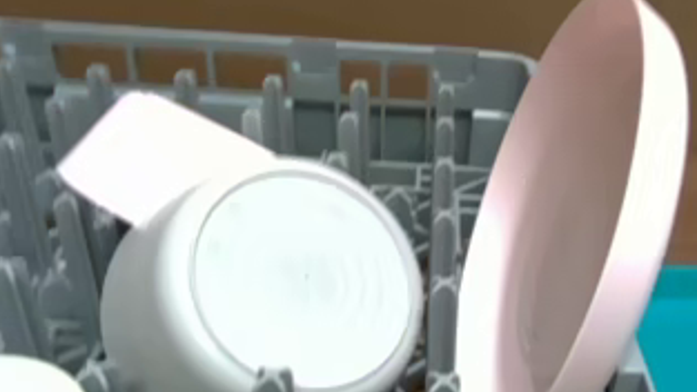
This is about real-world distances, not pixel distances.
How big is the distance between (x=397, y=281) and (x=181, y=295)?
2.91 inches

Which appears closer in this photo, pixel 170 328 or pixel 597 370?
pixel 597 370

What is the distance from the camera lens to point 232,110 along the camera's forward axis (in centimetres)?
50.8

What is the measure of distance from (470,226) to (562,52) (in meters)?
0.17

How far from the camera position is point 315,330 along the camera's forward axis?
0.24 meters

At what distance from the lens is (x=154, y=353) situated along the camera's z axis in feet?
0.79

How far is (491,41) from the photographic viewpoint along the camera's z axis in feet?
1.88

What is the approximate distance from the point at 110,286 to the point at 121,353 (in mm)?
26

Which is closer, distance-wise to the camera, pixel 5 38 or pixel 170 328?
pixel 170 328

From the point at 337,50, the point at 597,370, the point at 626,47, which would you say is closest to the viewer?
the point at 597,370

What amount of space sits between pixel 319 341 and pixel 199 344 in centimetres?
3.7

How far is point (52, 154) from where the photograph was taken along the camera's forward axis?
517 mm

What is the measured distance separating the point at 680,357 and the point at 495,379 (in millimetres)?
138

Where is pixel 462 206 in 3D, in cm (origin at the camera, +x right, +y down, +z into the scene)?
(7.6, 0.7, 47.6)

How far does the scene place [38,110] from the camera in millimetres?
522

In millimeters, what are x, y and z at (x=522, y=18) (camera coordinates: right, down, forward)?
(137, -139, 561)

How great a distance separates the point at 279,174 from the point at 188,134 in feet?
0.32

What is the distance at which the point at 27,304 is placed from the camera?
0.29 m

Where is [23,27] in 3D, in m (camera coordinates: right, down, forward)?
(-0.201, -0.105, 0.505)

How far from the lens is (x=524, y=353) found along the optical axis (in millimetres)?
280

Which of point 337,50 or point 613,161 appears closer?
point 613,161

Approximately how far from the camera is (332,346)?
0.799ft

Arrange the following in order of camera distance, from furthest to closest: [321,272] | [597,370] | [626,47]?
[321,272], [626,47], [597,370]
